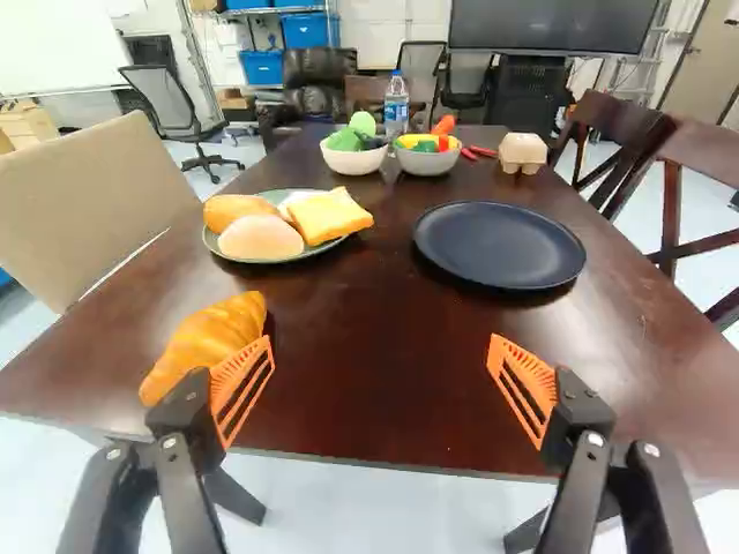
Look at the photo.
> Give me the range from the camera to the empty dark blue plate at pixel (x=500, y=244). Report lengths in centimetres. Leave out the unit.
44.1
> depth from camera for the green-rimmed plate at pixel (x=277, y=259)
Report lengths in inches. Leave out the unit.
15.3
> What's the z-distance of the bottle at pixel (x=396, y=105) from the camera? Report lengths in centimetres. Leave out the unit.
70.0
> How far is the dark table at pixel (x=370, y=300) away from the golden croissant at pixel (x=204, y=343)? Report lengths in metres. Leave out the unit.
0.183
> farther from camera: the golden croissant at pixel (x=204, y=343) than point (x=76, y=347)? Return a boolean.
false
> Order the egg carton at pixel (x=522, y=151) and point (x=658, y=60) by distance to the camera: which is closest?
egg carton at pixel (x=522, y=151)
